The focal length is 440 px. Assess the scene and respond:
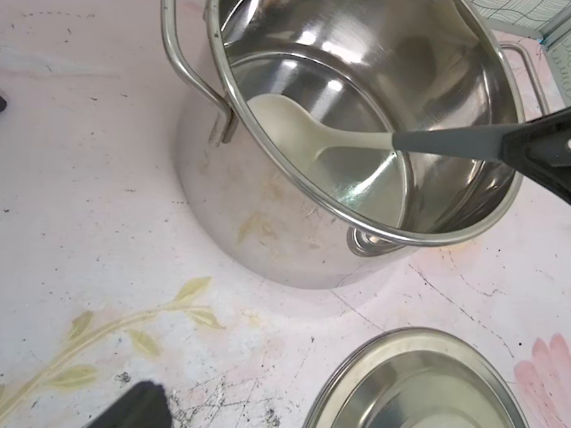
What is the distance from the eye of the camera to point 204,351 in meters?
0.367

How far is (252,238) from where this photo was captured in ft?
1.141

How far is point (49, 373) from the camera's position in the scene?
335 millimetres

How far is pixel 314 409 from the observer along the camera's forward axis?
1.244 feet

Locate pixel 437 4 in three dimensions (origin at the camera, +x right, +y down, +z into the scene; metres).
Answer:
(0.143, -0.185, 0.377)

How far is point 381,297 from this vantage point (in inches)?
16.96

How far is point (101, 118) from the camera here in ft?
1.304

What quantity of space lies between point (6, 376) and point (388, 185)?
33.7cm

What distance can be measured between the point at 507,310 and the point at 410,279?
135 millimetres

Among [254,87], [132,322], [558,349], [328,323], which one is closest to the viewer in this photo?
[132,322]

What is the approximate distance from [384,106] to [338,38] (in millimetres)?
92

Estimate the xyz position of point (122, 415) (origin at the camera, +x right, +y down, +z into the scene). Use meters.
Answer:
(-0.029, 0.034, 0.095)

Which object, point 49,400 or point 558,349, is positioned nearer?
point 49,400

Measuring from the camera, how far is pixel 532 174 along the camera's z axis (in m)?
0.200

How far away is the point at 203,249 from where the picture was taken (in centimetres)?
39.0

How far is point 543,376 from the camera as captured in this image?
1.531ft

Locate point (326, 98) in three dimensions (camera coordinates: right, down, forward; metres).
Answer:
(0.046, -0.121, 0.479)

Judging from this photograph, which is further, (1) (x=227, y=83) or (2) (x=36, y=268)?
(2) (x=36, y=268)

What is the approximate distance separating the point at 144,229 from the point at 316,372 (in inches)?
7.00

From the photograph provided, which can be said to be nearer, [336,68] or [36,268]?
[36,268]

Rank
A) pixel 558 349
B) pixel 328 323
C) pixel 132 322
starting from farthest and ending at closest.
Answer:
pixel 558 349 → pixel 328 323 → pixel 132 322

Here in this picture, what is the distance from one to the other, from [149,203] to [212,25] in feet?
0.577

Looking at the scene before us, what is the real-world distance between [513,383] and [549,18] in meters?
0.623
